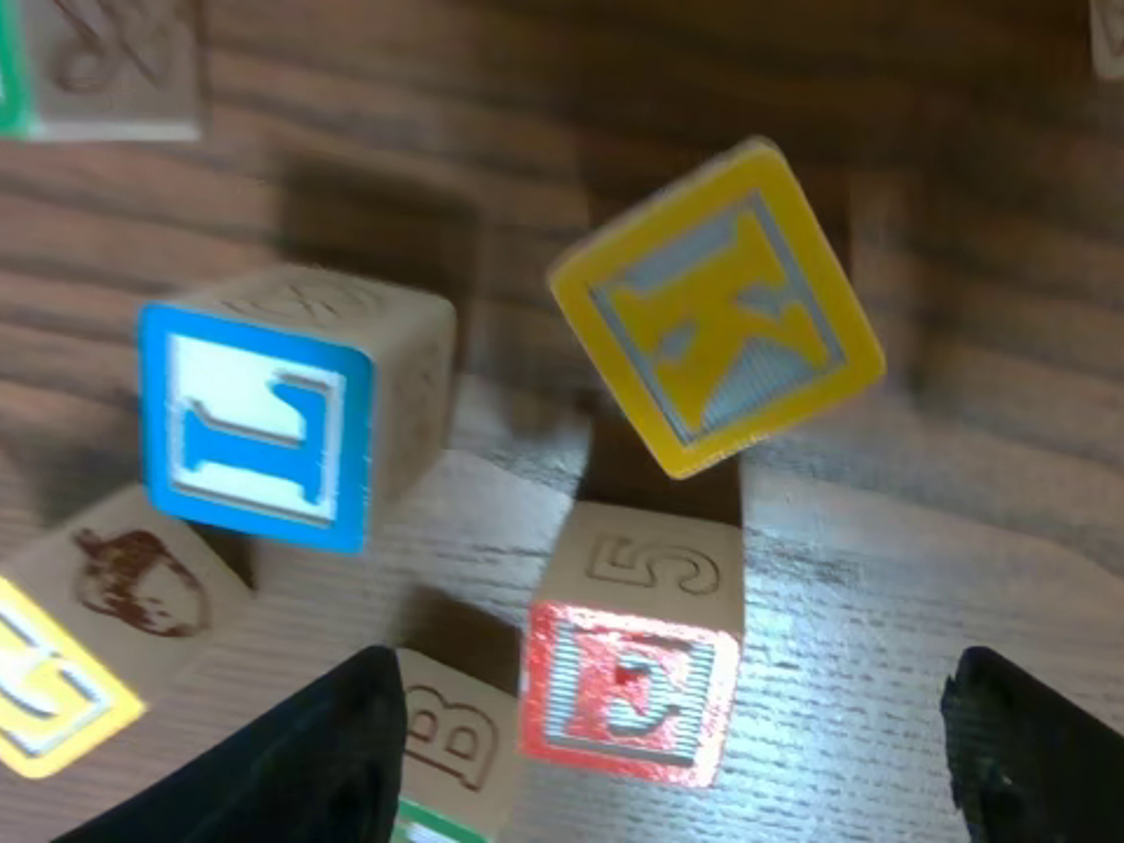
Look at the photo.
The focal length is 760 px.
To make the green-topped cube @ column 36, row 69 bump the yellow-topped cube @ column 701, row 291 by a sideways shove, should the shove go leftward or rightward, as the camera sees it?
rightward

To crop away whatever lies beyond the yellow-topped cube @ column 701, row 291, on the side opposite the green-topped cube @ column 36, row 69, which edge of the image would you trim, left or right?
right

